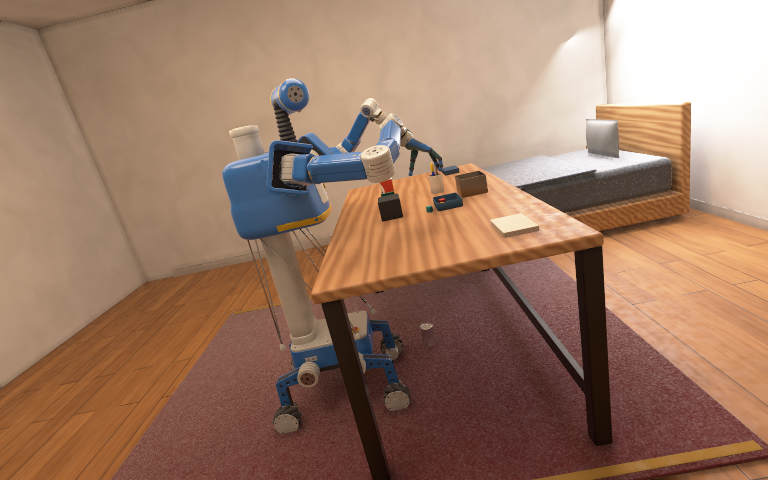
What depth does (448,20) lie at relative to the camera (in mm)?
3755

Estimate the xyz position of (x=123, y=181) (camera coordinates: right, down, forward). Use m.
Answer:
(-2.702, -0.607, 4.158)

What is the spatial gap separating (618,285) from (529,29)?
2.693m

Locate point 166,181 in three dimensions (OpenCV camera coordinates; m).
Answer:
(-2.260, -0.608, 4.166)

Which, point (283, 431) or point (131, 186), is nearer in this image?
point (283, 431)

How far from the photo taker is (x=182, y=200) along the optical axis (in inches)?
166.49

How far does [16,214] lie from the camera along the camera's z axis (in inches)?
123.84

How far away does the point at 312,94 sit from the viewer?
12.900 feet

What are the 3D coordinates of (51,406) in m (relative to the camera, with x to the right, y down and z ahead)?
(-1.988, 0.995, 2.397)

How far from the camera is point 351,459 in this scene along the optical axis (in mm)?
1527

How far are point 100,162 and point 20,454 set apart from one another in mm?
2991

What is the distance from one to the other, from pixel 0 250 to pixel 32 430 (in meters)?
1.529

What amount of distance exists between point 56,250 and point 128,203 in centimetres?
93.1

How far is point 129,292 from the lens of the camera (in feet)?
13.806

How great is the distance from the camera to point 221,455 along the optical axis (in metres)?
1.694

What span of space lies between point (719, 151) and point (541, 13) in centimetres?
198.0

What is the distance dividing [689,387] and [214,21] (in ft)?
14.305

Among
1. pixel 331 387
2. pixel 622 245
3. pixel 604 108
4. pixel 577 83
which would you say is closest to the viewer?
pixel 331 387

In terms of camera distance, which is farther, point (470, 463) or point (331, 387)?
point (331, 387)

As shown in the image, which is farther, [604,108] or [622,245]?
[604,108]

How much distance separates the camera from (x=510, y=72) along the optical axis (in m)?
3.901

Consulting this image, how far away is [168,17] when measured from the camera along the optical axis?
12.169 ft

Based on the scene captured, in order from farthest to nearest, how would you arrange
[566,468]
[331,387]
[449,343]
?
[449,343] → [331,387] → [566,468]
